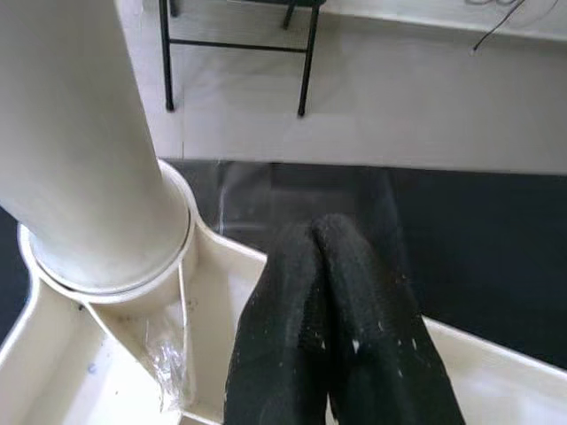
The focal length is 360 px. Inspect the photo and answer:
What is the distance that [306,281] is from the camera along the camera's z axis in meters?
0.066

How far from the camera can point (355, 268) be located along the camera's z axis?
72 mm

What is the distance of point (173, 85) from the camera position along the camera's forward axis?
1.019 meters

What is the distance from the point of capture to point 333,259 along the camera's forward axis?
0.249 ft

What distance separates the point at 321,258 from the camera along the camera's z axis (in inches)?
3.04
